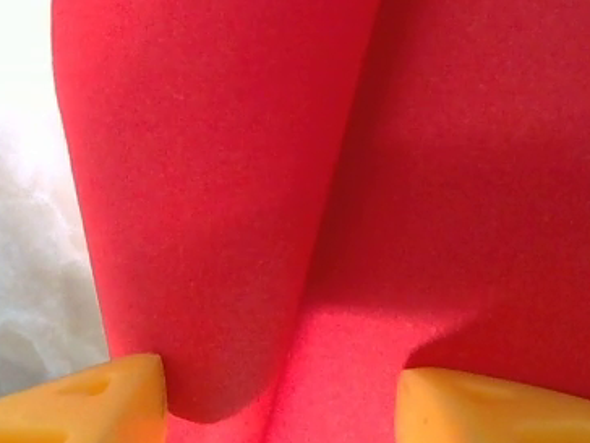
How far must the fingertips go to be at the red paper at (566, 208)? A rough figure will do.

2 inches

